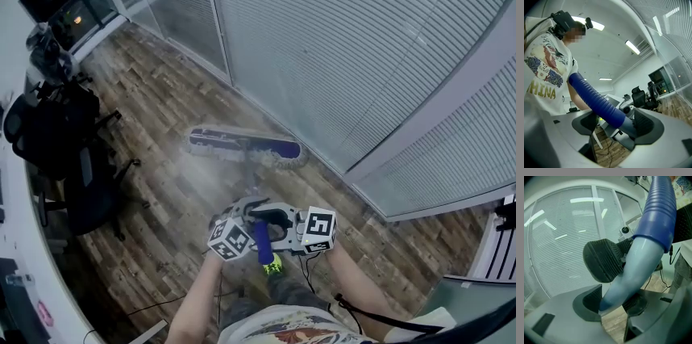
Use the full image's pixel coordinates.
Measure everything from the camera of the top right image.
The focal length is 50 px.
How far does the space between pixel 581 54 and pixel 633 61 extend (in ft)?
12.446

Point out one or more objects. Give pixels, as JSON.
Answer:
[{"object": "ribbed blue grip", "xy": [596, 100]}]

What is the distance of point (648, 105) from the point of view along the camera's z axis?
4.183ft

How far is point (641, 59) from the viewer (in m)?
2.874

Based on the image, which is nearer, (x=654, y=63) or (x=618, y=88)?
(x=654, y=63)

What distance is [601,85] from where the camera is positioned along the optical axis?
17.749 ft

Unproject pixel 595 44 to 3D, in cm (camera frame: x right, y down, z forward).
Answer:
(-70.9, -211.3, 225.7)

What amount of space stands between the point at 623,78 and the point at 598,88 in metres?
2.771

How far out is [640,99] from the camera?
45.79 inches

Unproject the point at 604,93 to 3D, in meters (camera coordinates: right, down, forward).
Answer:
(-0.411, 1.063, 5.233)

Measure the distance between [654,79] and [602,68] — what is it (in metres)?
4.170

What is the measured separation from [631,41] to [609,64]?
7.475 feet

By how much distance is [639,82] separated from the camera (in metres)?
3.438

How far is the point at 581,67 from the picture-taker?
3413mm

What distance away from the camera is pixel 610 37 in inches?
80.58

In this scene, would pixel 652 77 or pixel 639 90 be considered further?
pixel 652 77

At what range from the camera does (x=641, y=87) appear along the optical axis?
3.312 meters

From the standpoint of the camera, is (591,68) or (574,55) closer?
(574,55)
